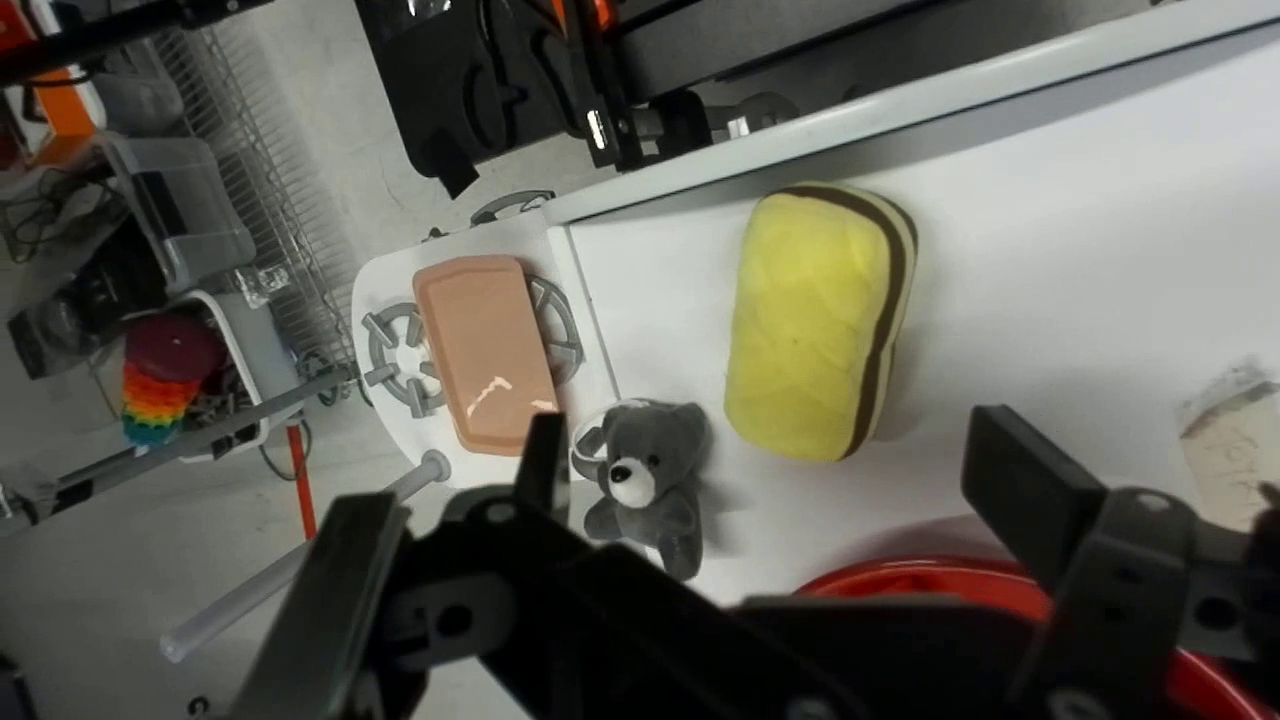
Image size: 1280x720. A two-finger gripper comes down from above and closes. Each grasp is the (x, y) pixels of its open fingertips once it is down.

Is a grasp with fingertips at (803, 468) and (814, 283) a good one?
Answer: No

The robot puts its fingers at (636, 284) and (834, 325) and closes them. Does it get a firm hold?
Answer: No

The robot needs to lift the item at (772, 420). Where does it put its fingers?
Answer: [[720, 295], [939, 337]]

